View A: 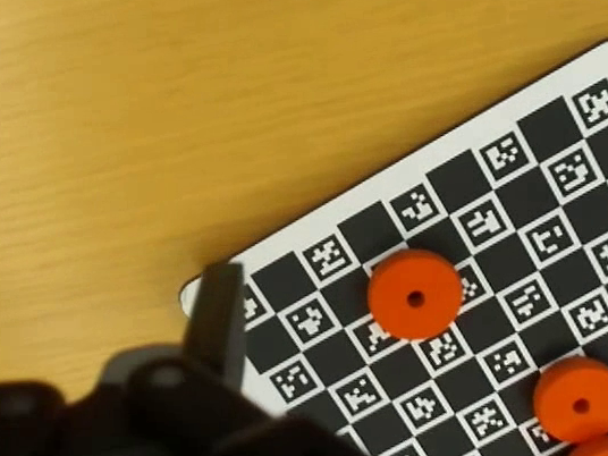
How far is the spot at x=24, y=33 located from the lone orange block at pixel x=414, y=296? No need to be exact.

7in

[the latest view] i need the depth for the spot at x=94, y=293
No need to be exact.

14in

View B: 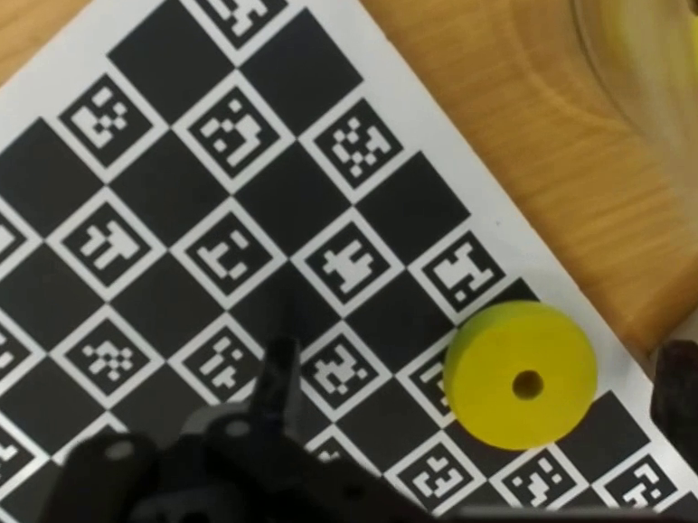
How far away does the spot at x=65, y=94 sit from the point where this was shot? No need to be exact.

6in

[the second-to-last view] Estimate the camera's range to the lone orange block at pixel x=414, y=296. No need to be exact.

13in

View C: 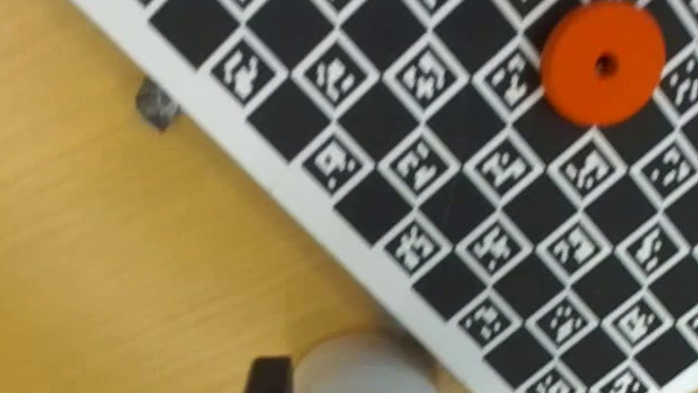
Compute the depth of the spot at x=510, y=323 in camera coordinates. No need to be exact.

12in

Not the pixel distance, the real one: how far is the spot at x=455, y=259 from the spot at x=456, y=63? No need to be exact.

3in

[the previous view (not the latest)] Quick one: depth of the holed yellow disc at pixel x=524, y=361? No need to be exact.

6in

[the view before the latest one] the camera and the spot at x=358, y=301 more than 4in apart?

yes

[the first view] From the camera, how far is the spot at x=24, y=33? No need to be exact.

13in

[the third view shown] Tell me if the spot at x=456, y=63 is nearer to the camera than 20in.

yes

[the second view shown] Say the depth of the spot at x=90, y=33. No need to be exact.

6in

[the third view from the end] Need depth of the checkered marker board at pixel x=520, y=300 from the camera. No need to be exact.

13in

